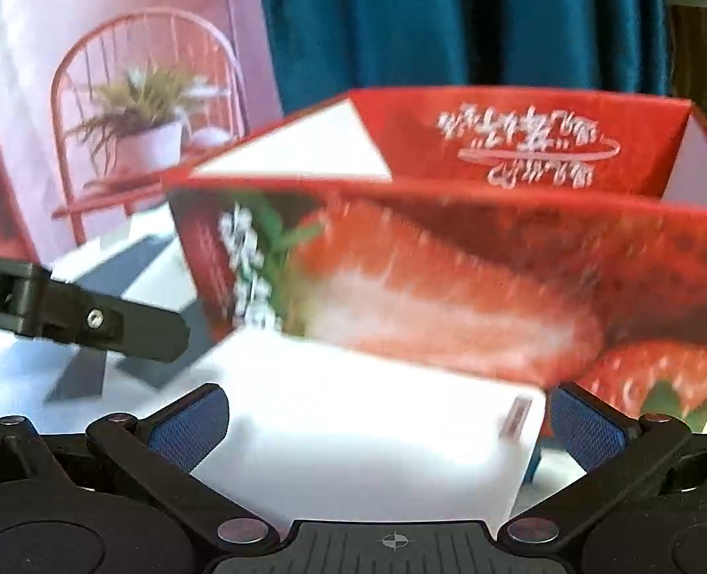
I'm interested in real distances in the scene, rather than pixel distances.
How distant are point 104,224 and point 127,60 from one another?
0.342m

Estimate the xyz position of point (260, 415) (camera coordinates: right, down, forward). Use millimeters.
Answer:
(-43, 59, 221)

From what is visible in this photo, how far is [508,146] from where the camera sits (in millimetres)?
375

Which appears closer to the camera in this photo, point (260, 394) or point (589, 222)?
point (589, 222)

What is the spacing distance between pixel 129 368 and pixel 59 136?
74.5 cm

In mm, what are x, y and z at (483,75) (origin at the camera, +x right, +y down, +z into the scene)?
(143, -237, 506)

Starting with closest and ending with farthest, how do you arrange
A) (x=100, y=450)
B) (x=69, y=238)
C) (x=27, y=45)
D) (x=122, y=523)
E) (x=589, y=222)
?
(x=122, y=523)
(x=100, y=450)
(x=589, y=222)
(x=27, y=45)
(x=69, y=238)

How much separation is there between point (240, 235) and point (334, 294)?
2.39 inches

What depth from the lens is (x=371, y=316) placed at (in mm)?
239

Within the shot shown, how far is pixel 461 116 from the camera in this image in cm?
38.3

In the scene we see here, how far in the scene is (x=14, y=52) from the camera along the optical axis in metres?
0.710

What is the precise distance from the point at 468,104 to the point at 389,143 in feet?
0.277

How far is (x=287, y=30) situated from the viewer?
1.756 feet

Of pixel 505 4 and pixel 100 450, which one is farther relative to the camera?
pixel 505 4

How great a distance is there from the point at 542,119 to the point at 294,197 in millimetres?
232

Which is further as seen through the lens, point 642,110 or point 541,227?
point 642,110

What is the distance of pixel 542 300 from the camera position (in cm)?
18.7

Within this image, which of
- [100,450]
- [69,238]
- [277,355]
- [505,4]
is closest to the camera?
[100,450]

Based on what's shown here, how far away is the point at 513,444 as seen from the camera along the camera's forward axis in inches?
7.16

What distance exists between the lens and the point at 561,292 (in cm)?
18.1

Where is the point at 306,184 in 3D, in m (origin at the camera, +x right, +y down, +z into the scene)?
(-0.021, -0.046, 0.218)

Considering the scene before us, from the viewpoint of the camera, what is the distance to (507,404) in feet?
0.662

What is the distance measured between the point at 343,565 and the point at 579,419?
0.078m
